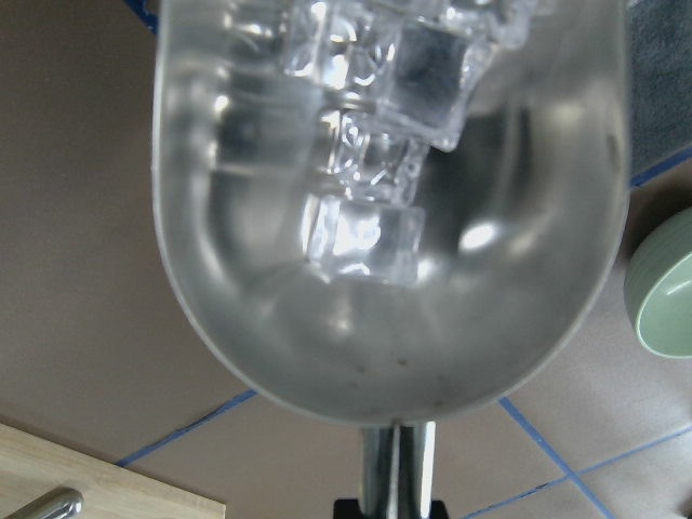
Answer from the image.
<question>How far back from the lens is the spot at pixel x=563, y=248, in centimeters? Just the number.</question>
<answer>16.4</answer>
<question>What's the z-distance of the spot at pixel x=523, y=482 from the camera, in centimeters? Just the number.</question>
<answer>62.1</answer>
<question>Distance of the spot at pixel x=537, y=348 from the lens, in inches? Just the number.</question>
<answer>5.8</answer>
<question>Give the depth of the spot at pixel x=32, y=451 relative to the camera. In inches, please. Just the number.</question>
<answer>17.1</answer>
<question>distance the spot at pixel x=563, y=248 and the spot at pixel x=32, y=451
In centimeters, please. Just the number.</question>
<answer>47.1</answer>
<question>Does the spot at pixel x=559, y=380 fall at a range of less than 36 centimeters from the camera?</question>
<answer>no</answer>
